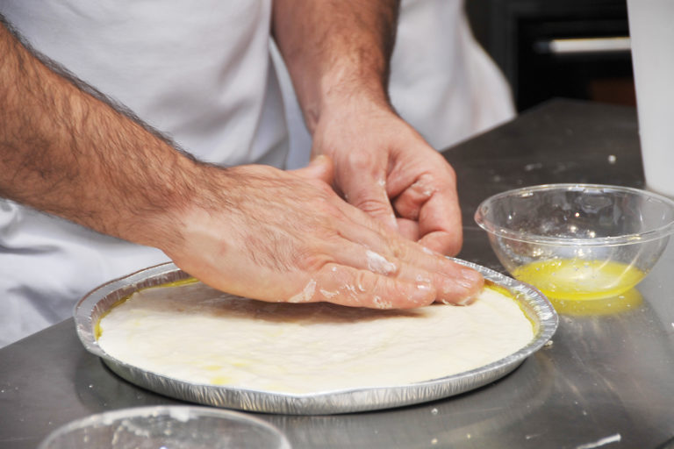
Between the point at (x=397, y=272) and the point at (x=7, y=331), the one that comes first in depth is the point at (x=397, y=272).
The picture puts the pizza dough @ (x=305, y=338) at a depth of 31.7 inches.
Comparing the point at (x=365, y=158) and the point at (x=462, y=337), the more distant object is the point at (x=365, y=158).
